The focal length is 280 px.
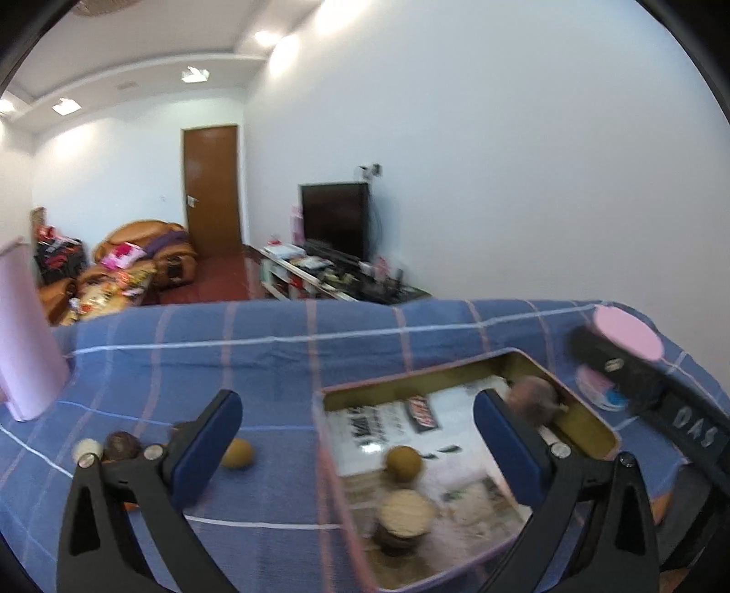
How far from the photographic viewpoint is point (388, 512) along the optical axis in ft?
0.404

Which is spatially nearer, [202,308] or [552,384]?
[552,384]

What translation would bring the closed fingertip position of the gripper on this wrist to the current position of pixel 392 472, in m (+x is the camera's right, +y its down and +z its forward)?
(0.024, 0.075, 0.037)

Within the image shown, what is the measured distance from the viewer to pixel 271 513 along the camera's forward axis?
0.145m

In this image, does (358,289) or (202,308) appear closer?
(202,308)

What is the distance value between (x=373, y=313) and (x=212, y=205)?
420.4 centimetres

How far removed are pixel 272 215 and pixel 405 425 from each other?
121.77 inches

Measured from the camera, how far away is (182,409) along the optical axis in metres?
0.219

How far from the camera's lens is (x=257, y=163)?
3031 millimetres

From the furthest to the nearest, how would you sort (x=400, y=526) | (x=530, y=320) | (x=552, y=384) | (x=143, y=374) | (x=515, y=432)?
(x=530, y=320), (x=143, y=374), (x=552, y=384), (x=400, y=526), (x=515, y=432)

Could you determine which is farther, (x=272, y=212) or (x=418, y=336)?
(x=272, y=212)

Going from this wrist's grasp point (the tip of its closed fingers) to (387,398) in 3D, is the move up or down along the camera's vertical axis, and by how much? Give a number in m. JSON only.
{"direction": "down", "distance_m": 0.038}

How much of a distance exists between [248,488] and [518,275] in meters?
1.106

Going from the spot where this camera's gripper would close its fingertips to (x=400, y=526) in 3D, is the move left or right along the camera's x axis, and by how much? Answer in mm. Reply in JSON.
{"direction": "right", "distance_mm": 23}

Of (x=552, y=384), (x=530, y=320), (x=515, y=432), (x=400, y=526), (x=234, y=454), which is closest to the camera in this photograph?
(x=515, y=432)

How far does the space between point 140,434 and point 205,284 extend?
120.29 inches

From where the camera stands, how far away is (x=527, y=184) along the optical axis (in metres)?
0.819

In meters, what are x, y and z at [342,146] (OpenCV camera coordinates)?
(-0.098, -1.119, 1.646)

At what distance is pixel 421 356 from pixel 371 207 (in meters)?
1.451

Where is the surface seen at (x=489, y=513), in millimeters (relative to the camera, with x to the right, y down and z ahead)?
(90, 137, 137)

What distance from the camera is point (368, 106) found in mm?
1343

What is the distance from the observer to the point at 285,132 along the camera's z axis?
2248mm

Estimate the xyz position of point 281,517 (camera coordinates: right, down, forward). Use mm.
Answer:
(-50, 136, 143)

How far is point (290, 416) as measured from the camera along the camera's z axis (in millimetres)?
228

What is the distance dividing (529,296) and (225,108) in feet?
14.881

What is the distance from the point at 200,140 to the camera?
302.9 centimetres

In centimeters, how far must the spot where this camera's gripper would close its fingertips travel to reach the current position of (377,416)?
10.5
